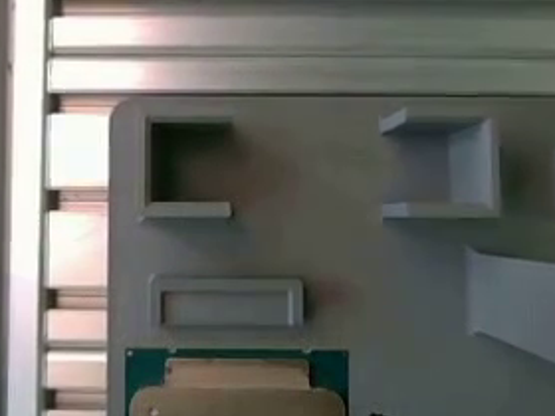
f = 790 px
Q: Depth of the surface at (34, 272) from the viewer, in m? Return JSON.
A: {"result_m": 0.311}
Q: How far is the grey fixture plate near (351, 248) to the surface at (10, 137), in m? Return JSON.
A: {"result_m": 0.145}
Q: depth from camera for the grey fixture plate near (351, 248)
Answer in m. Return JSON.
A: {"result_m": 0.316}
Q: What's the distance between the surface at (70, 52) and the surface at (528, 167), in m? Return JSON.
A: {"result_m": 0.190}
Q: distance from camera to the surface at (528, 167), in m? Return JSON.
A: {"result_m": 0.322}
